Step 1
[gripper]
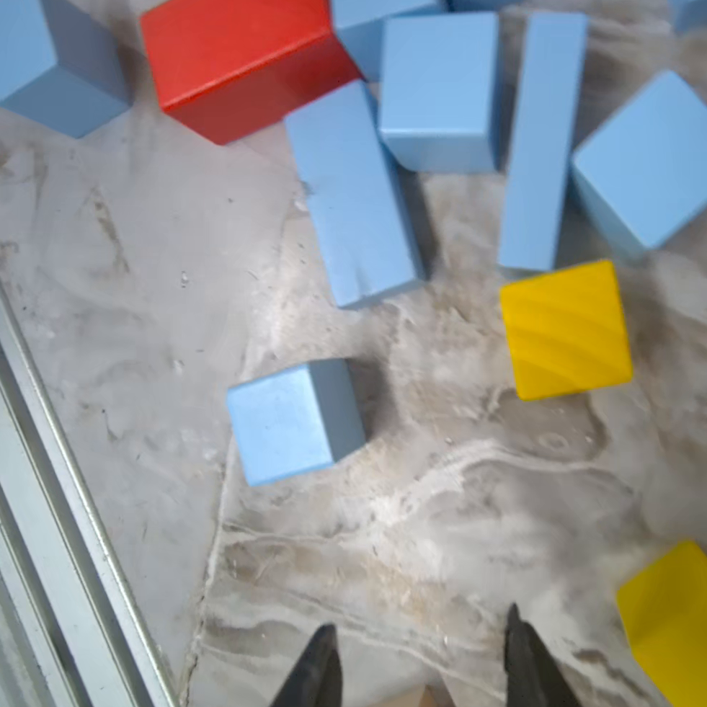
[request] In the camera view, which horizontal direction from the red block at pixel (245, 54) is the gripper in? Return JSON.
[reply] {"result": "right"}
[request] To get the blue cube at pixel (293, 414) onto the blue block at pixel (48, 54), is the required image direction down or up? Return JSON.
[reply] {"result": "up"}
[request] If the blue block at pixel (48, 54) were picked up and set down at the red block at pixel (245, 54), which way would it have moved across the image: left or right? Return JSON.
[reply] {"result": "right"}
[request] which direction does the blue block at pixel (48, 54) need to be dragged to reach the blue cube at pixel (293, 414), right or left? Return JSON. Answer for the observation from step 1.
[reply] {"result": "right"}
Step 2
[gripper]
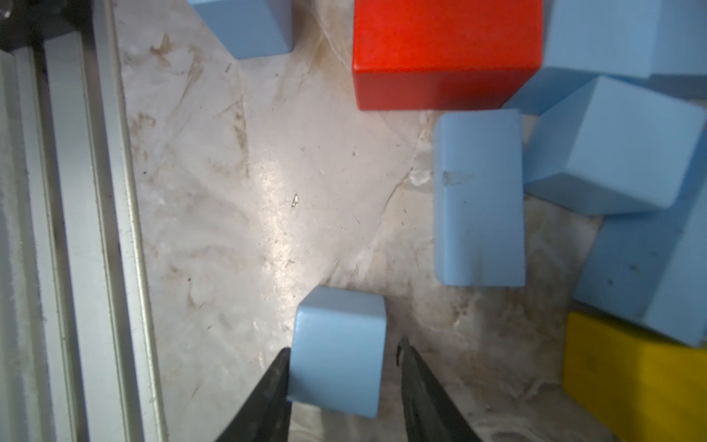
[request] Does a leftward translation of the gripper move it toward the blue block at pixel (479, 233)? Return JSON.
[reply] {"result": false}
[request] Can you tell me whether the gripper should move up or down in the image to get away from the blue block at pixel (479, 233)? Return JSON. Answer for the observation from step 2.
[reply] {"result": "down"}
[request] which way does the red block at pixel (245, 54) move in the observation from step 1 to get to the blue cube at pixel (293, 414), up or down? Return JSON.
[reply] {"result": "down"}
